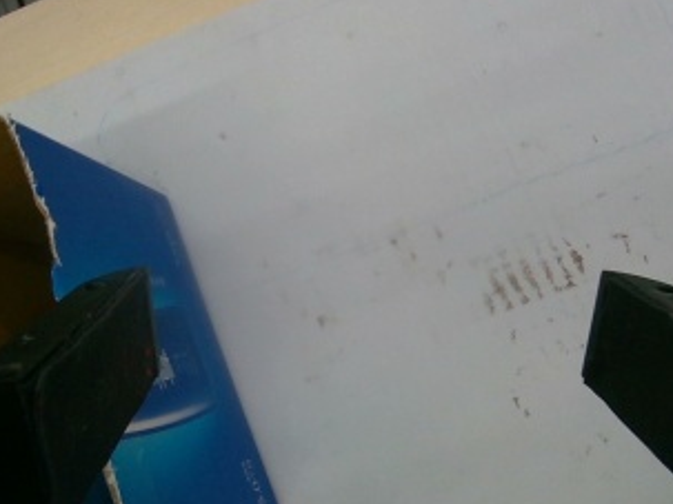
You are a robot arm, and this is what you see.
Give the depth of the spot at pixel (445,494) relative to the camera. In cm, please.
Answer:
32.8
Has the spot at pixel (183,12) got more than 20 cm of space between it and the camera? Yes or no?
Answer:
Yes.
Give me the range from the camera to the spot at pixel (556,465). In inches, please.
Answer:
12.7
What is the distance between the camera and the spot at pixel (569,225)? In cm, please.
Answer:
33.4
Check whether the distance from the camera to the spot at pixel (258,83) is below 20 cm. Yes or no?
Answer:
No.
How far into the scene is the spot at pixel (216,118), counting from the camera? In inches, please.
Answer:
14.2
